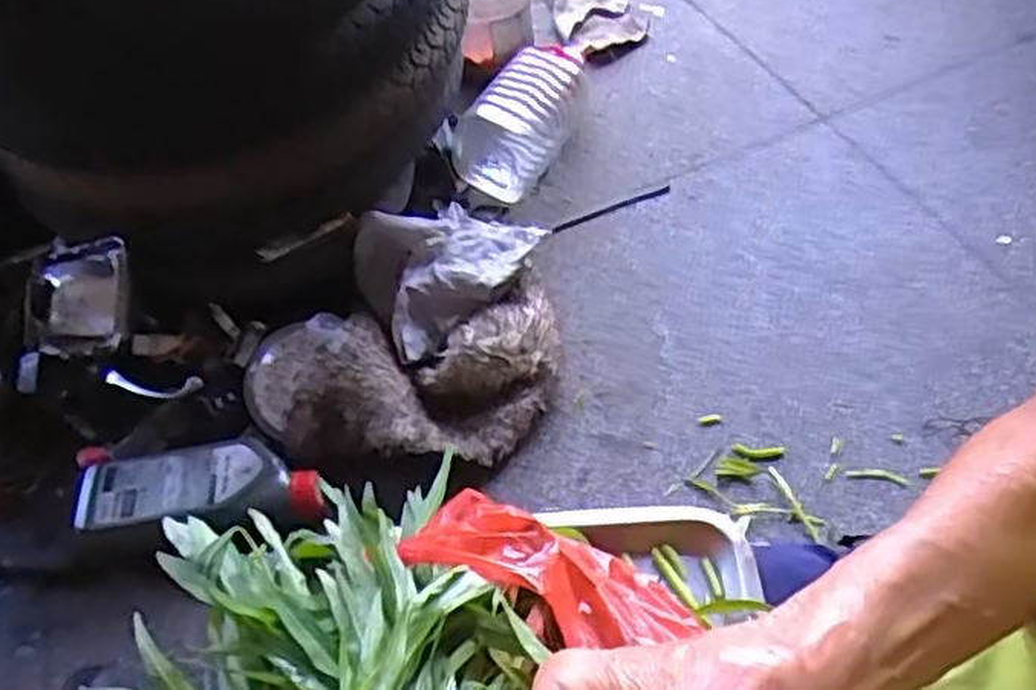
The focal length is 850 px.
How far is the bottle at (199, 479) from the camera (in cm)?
88.5
